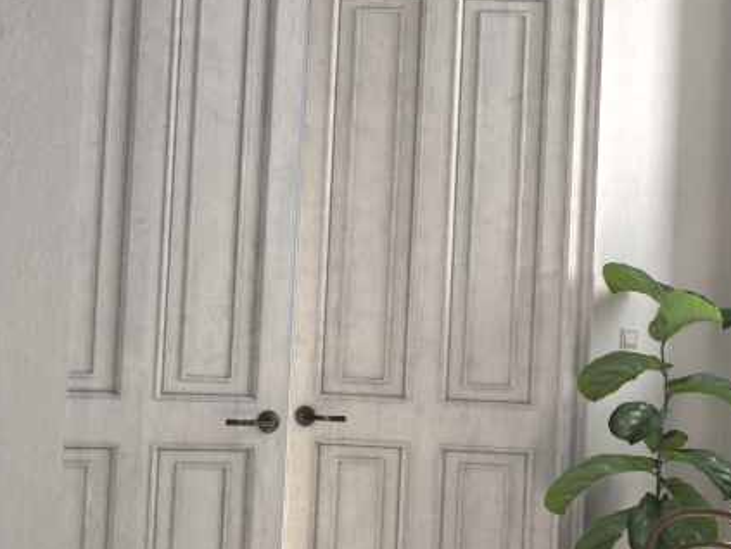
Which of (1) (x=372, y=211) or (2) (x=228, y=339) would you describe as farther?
(1) (x=372, y=211)

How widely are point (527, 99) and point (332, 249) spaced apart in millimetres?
968

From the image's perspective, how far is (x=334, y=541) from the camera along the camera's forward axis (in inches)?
236

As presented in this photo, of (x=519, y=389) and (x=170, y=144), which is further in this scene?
(x=519, y=389)

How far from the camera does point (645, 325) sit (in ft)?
19.7

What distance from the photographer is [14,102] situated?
5.33 meters

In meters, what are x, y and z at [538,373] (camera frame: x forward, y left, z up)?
(5.92, -0.67, -0.38)

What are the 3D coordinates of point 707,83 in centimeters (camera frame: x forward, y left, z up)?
(611, -138, 77)

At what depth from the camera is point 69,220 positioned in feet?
17.6

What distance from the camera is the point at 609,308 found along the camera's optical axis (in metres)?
5.97

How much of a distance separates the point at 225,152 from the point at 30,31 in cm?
80

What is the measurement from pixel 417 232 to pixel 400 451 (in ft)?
2.82

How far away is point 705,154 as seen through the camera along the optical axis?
610 cm

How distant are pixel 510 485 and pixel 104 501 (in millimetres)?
1564

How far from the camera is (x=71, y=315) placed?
541 cm

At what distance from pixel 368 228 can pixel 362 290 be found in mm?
246

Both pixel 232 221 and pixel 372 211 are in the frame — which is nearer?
pixel 232 221

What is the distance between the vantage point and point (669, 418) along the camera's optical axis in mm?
6034

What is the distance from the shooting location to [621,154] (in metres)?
5.99

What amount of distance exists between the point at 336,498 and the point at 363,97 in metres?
1.58

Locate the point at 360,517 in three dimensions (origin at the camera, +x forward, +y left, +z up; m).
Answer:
(6.00, 0.02, -0.95)
